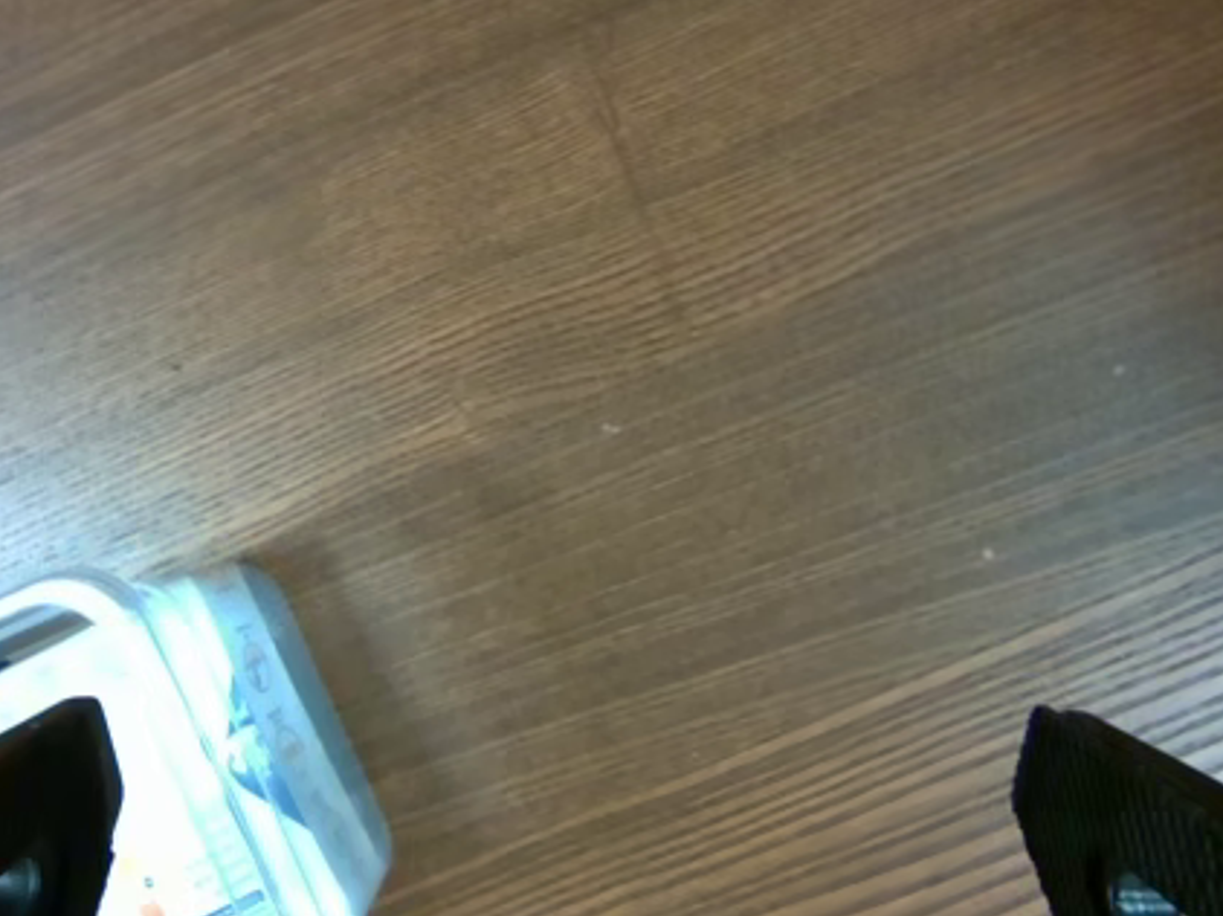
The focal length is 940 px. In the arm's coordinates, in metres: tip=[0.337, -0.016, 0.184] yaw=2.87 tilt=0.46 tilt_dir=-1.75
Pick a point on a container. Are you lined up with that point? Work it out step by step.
Container: at (247, 842)
Going straight down, the gripper lands at: (622, 535)
Error right in the image ≈ -0.098 m
Error up in the image ≈ -0.078 m
Image right, in the arm's axes = (cos(yaw), sin(yaw)) = (cos(2.87), sin(2.87)) = (-0.963, 0.268)
Image up, in the arm's axes = (-sin(yaw), cos(yaw)) = (-0.268, -0.963)
Move = error right × image right + error up × image up = -0.098 × (-0.963, 0.268) + (-0.078) × (-0.268, -0.963) = (0.115, 0.049) m
Goal = tip + move = (0.337, -0.016) + (0.115, 0.049) = (0.452, 0.033) m
Distance to move = √(0.115² + 0.049²) = 0.125 m
Lined up (within 0.02 m)? 0.125 ≥ 0.02, so no
